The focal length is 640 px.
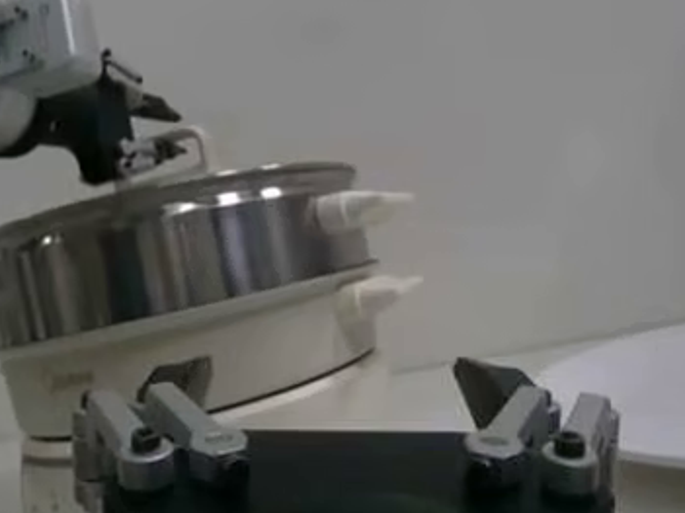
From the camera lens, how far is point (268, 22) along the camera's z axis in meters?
0.804

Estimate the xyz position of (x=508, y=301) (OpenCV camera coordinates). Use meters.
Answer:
(0.195, 0.052, 0.772)

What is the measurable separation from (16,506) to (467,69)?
0.659m

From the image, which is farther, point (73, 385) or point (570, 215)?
point (570, 215)

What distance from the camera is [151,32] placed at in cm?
83.7

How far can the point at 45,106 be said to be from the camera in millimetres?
346

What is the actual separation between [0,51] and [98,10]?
649 mm

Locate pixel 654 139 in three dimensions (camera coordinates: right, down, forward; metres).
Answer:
(0.349, -0.132, 0.728)

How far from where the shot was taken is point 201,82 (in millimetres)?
827

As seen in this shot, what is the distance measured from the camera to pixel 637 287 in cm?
74.5

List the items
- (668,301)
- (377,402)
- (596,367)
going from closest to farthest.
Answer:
(377,402), (596,367), (668,301)

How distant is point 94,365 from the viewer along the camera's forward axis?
37.3 cm

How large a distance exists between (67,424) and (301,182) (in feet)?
0.686

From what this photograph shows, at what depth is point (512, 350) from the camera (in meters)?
0.776

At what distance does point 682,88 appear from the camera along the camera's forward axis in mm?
718

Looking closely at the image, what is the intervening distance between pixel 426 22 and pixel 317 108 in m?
0.169

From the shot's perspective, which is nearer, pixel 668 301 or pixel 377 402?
pixel 377 402

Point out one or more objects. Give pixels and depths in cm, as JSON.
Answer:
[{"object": "lid", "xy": [164, 194], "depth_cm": 37.4}]
